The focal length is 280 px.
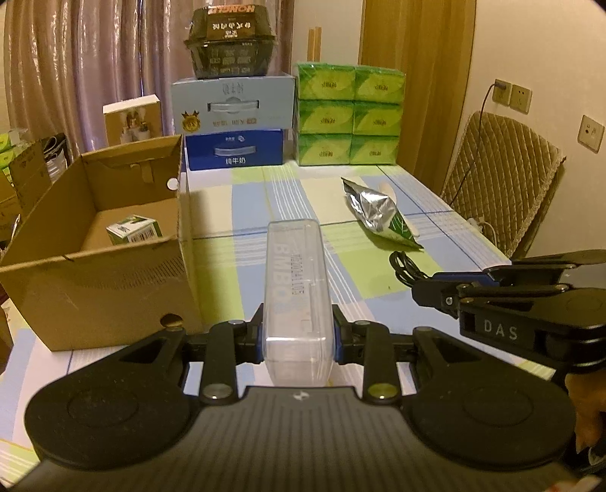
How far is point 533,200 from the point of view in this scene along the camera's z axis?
25.77 inches

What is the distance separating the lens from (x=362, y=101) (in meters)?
0.60

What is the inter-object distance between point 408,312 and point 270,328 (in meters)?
0.26

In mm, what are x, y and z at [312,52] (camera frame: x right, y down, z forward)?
(45, -813, 1020)

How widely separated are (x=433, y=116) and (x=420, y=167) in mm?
220

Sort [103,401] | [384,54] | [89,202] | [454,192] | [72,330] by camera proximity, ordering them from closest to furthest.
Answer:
[103,401]
[72,330]
[89,202]
[384,54]
[454,192]

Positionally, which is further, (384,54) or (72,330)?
(384,54)

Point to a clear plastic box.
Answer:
[296,279]

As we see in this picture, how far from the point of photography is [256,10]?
44.4 centimetres

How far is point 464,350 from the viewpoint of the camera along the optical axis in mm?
75

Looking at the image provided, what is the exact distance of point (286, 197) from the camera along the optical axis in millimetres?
548

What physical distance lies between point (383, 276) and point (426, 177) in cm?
89.5

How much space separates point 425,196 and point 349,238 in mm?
266

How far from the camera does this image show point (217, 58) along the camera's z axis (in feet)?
1.61

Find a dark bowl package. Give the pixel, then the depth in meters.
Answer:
[228, 42], 0.465 meters

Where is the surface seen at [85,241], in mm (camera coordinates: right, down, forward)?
(-377, -3, 390)

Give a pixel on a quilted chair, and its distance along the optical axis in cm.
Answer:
(499, 181), 78.4 cm

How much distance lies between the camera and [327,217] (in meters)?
0.49

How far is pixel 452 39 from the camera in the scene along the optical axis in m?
0.73

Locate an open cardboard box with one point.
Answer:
[98, 246]

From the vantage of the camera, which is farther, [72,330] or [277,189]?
[277,189]

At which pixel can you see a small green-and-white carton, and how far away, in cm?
(133, 229), 32.8 cm
